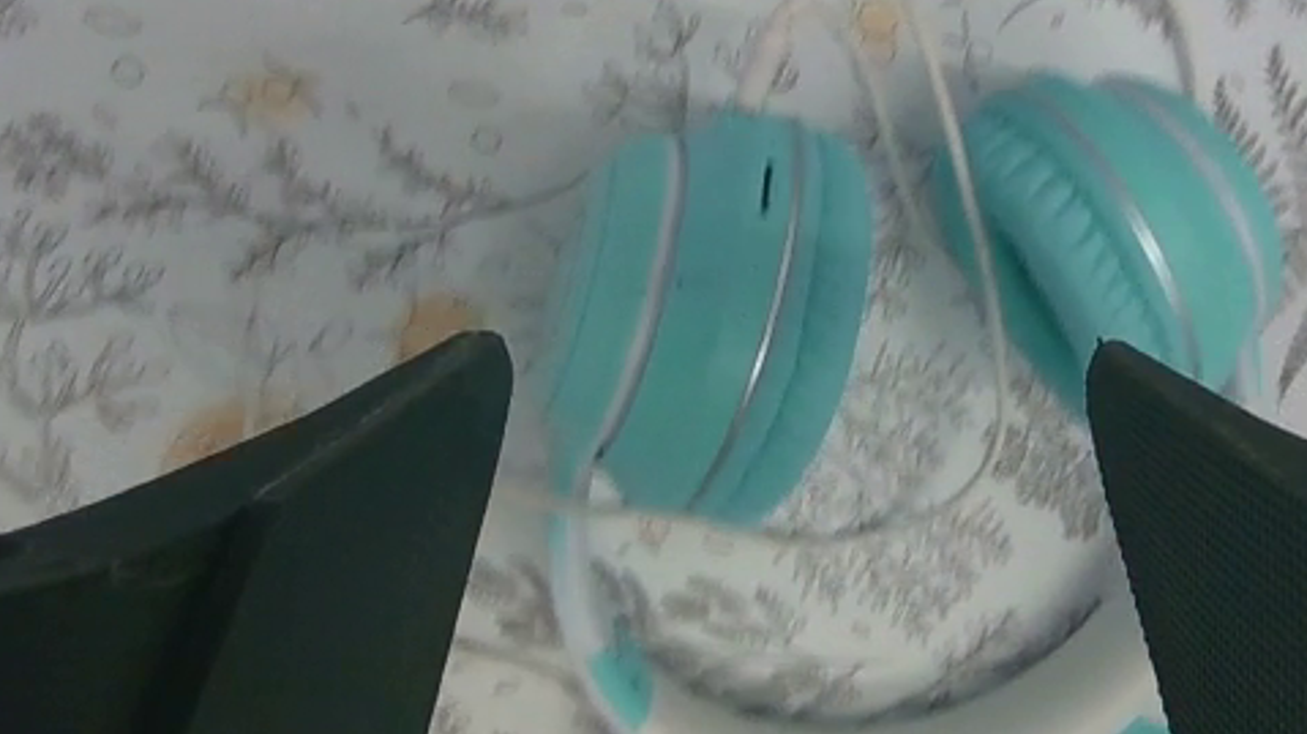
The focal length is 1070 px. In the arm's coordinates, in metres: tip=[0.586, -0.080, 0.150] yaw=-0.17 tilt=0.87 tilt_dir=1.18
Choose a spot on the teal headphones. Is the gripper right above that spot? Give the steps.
Teal headphones: pixel (716, 282)
Spot straight below the gripper: (728, 320)
Error right in the picture ≈ -0.002 m
Error up in the picture ≈ 0.007 m
Picture right, in the arm's axes = (cos(yaw), sin(yaw)) = (cos(-0.17), sin(-0.17)) = (0.986, -0.169)
Picture up, in the arm's axes = (-sin(yaw), cos(yaw)) = (0.169, 0.986)
Move = error right * picture right + error up * picture up = -0.002 * (0.986, -0.169) + 0.007 * (0.169, 0.986) = (-0.001, 0.007) m
New position = tip + move = (0.586, -0.080) + (-0.001, 0.007) = (0.585, -0.073) m
Distance to move = sqrt((-0.001)^2 + 0.007^2) = 0.007 m
Lined up (within 0.02 m)? 0.007 < 0.02, so yes
